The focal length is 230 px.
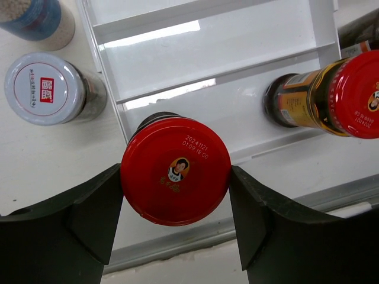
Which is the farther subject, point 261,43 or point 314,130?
point 314,130

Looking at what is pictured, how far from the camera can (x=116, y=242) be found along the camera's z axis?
1.048 ft

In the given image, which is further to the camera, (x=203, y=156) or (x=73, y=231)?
(x=203, y=156)

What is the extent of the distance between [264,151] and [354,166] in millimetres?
141

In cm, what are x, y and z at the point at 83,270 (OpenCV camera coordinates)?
(-3.9, 4.9, 8.8)

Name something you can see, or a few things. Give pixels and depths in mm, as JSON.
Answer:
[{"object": "short grey-capped jar", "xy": [48, 89], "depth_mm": 194}, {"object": "blue-labelled jar", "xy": [35, 17], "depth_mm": 205}, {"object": "white tray", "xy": [237, 48], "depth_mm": 289}, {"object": "red-capped jar", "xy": [175, 160], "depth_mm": 131}]

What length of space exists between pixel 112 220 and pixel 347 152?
339mm

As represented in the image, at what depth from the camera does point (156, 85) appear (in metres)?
0.287

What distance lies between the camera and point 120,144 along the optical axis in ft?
0.983

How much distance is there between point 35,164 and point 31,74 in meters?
0.148

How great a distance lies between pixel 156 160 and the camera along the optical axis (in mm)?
130

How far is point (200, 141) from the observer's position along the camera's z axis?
13.1 cm

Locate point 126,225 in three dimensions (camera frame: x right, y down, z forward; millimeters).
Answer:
(-79, 111, 317)

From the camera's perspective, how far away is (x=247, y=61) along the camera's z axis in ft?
0.961

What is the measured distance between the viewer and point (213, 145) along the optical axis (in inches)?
5.21

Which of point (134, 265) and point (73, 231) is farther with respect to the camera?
point (134, 265)

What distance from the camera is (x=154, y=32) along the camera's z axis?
0.911 ft

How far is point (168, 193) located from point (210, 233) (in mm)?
222
